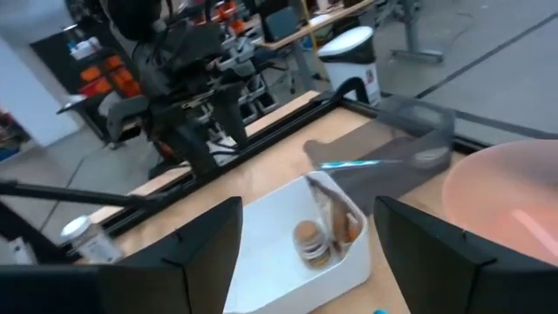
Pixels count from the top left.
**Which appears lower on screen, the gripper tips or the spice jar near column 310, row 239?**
The spice jar near column 310, row 239

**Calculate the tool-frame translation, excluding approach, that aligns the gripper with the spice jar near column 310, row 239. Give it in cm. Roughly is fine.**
Right by 3 centimetres; down by 15 centimetres

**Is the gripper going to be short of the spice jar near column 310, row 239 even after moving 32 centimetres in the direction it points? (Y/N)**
N

